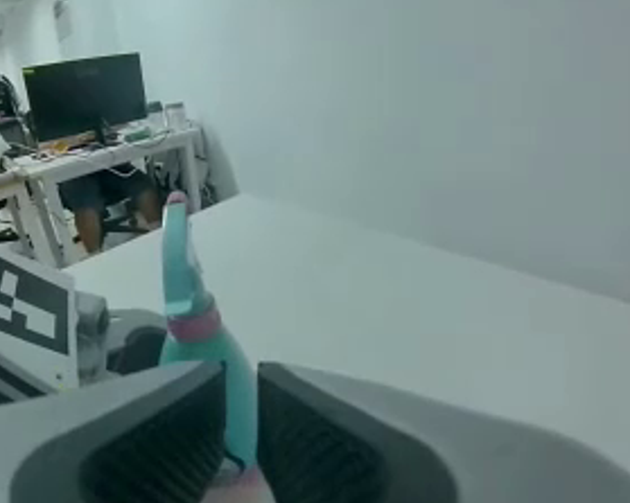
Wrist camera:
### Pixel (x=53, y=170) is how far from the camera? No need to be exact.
The camera is 108 cm from pixel (x=53, y=170).

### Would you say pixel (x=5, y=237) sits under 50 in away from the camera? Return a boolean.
false

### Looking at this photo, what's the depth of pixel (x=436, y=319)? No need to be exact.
I'd say 43 cm.

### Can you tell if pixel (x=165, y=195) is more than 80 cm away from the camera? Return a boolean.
true

